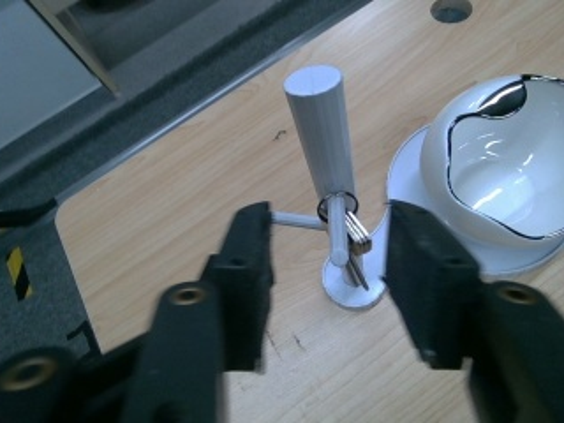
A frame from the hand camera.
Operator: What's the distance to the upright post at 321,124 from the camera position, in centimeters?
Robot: 14.1 centimetres.
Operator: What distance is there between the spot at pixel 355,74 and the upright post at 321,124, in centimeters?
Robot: 34.8 centimetres.
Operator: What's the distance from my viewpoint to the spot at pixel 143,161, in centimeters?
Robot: 46.7 centimetres.
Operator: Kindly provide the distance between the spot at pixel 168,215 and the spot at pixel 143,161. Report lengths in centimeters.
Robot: 8.7 centimetres.
